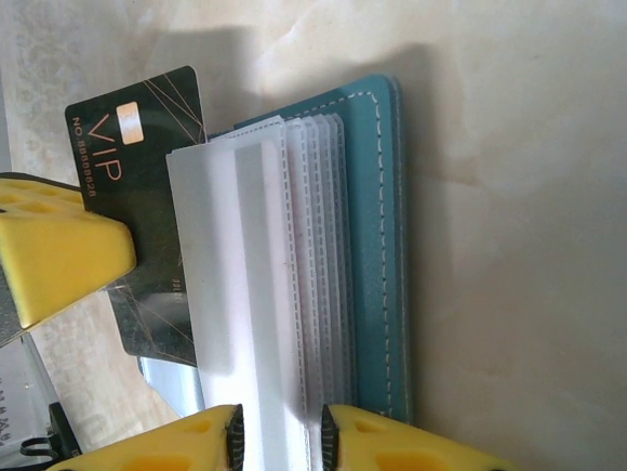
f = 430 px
gripper advance to level with the dark card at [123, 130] (meters): 0.061
the dark card L/R of the gripper: left
wrist image vertical delta from the tool axis to the dark card (meters; use signs: + is up): 0.054
